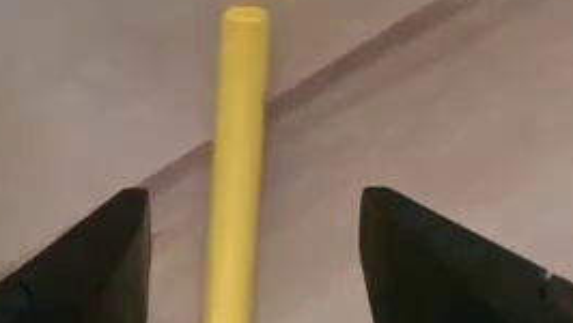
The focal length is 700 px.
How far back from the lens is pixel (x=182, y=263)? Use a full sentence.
From the lens, pixel (x=182, y=263) is about 16.0cm away.
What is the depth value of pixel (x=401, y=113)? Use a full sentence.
Pixel (x=401, y=113) sits 14.9cm from the camera.
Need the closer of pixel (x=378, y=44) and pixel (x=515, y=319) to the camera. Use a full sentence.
The nearer to the camera, of pixel (x=378, y=44) and pixel (x=515, y=319), is pixel (x=515, y=319).
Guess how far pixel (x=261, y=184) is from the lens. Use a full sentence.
The camera sees pixel (x=261, y=184) at a depth of 15.3cm.
